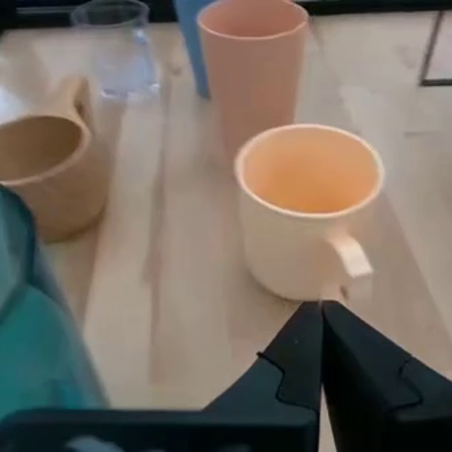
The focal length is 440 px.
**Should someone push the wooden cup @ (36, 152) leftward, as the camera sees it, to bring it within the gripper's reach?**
No.

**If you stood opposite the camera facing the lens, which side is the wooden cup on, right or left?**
Right.

